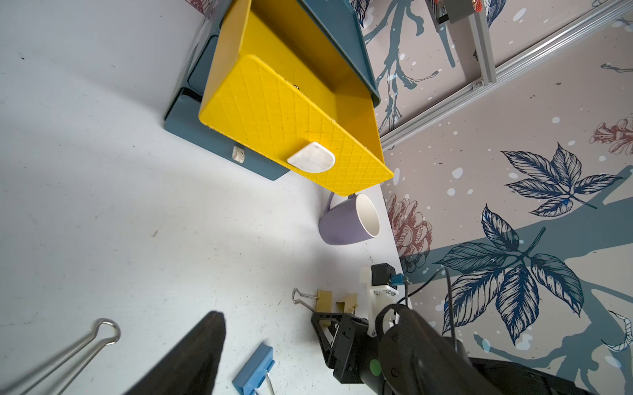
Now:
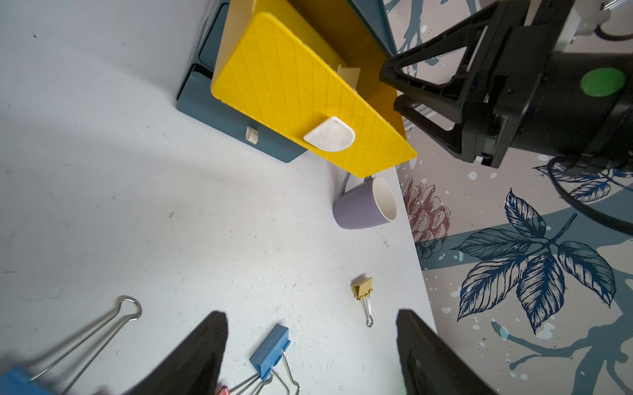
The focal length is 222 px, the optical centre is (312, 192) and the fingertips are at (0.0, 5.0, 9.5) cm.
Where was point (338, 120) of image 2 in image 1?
[319, 145]
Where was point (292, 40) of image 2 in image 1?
[275, 77]
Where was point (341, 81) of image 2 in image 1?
[321, 111]
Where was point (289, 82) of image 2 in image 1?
[273, 111]
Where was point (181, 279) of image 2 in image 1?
[163, 300]
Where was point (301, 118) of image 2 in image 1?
[284, 142]
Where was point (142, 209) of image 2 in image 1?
[124, 228]
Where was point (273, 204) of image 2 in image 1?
[258, 222]
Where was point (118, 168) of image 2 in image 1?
[101, 187]
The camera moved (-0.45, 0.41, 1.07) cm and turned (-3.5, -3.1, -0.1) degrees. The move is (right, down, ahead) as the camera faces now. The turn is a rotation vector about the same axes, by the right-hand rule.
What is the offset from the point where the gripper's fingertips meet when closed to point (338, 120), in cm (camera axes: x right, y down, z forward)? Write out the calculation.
In image 1: (319, 145)
Lens distortion: small
With the camera's turn undone = (319, 145) rotated by (3.5, 3.1, 0.1) degrees = (331, 130)
Shift in y = 130 - 120 = 10 px
Pixels from centre = 130 - 192 = -62 px
Depth = (focal length * move down - pixels from centre * move ahead) / shift = (222 * 0.41 - (-62) * 1.07) / 10 = (91.02 - (-66.34)) / 10 = 157.36 / 10 = 15.7 cm
Right of the camera: about 1.9 cm
Down from the camera: about -4.8 cm
From the fingertips = (right, down, depth) - fingertips = (1.9, -4.8, 15.7) - (0.0, 5.0, 9.5) = (1.9, -9.8, 6.2) cm
Would closing now pinch that exact spot? no
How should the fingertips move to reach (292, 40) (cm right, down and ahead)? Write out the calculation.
In image 1: (275, 77)
Lens distortion: small
With the camera's turn undone = (275, 77) rotated by (3.5, 3.1, 0.1) degrees = (286, 60)
Shift in y = 60 - 40 = 20 px
Pixels from centre = 60 - 192 = -132 px
Depth = (focal length * move down - pixels from centre * move ahead) / shift = (222 * 0.41 - (-132) * 1.07) / 20 = (91.02 - (-141.24)) / 20 = 232.26 / 20 = 11.6 cm
Right of the camera: about -1.0 cm
Down from the camera: about -7.5 cm
From the fingertips = (right, down, depth) - fingertips = (-1.0, -7.5, 11.6) - (0.0, 5.0, 9.5) = (-1.0, -12.5, 2.1) cm
Would closing now pinch that exact spot? no
